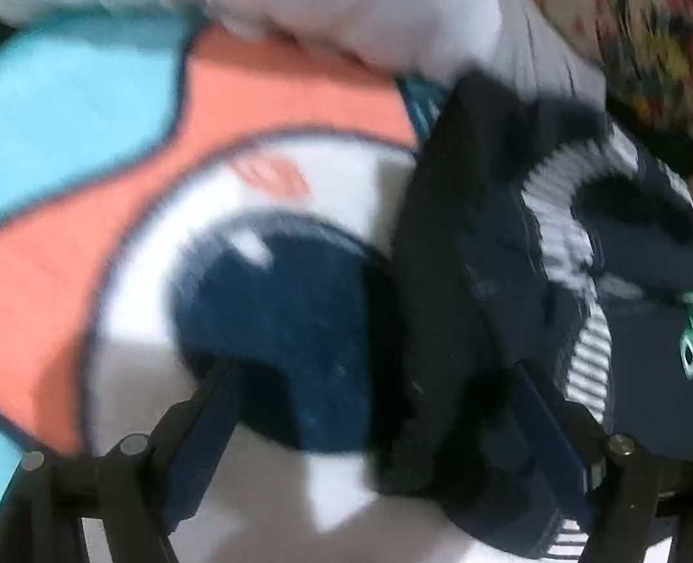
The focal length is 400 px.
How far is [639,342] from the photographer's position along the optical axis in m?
0.174

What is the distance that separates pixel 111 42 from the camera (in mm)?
171

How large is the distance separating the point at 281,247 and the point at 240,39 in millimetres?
144

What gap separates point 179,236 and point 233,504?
98 millimetres

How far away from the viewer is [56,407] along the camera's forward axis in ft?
0.337

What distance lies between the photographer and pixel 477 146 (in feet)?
0.483

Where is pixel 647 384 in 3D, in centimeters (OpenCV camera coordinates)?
(16.0, 6.0, 16.3)

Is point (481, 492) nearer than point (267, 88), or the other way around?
point (481, 492)

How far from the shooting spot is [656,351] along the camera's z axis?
0.174 metres

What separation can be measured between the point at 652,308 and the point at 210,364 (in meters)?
0.236

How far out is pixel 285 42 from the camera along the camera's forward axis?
20.7cm

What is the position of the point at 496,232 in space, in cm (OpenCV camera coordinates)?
(5.7, -1.8, 14.3)

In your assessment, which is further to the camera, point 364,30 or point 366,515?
point 364,30

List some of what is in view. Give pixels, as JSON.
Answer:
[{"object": "small navy pants", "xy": [562, 286]}]

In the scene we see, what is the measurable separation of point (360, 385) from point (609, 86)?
22.2 centimetres

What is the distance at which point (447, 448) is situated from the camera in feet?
0.379

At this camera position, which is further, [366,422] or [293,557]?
[366,422]

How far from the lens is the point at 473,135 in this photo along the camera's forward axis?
148 millimetres
